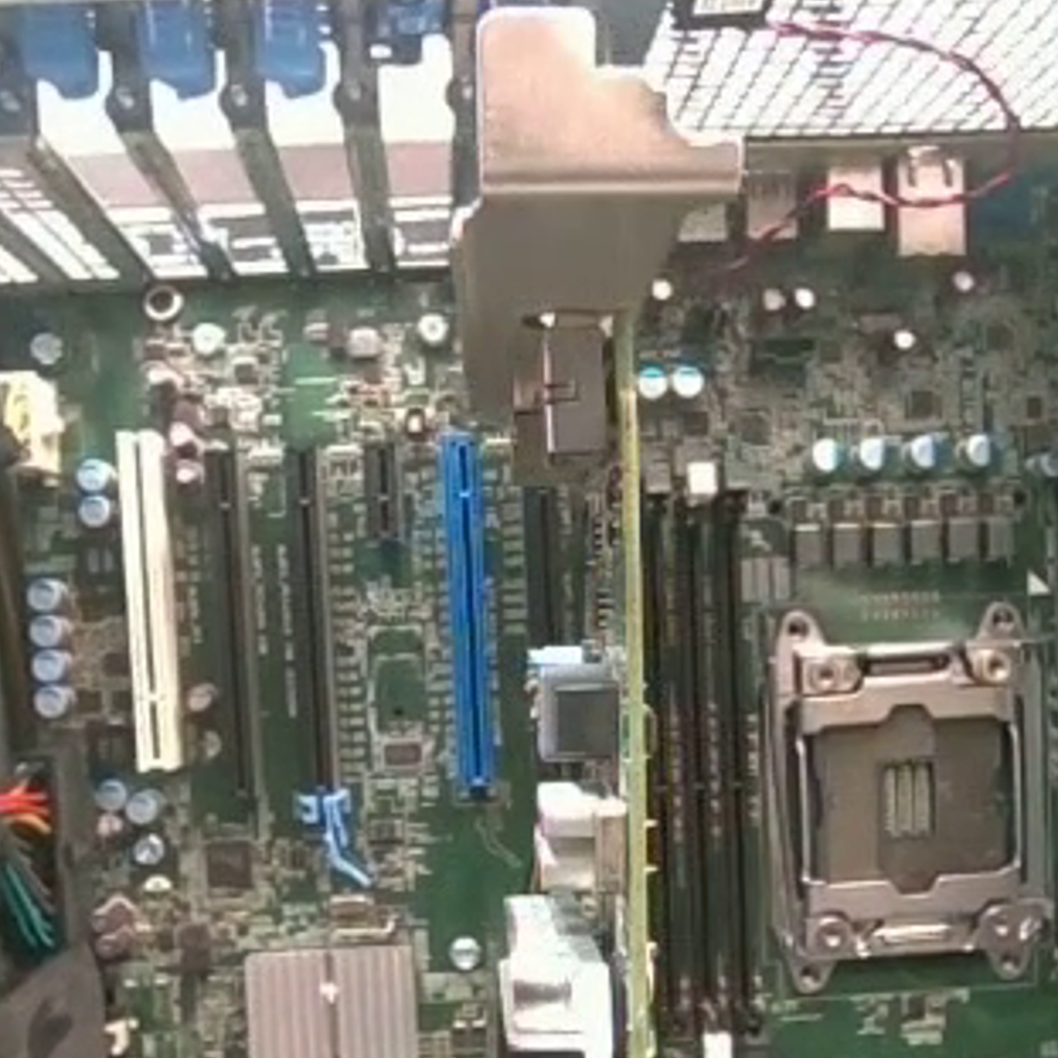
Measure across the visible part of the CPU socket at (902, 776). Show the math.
True span ≈ 8.4 cm
Endpoints: (896, 645), (912, 955)
Span in pixels = sqrt((912 - 896)^2 + (955 - 645)^2) = 310 px
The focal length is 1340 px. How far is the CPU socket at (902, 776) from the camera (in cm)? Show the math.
Depth = focal length * true span / span in pixels = 1340 * 8.4 / 310 = 36.3 cm
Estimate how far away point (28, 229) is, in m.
0.292
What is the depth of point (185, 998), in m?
0.359
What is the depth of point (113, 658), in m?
0.352
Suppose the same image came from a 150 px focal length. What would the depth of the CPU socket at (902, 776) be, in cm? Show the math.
Depth = focal length * true span / span in pixels = 150 * 8.4 / 310 = 4.1 cm
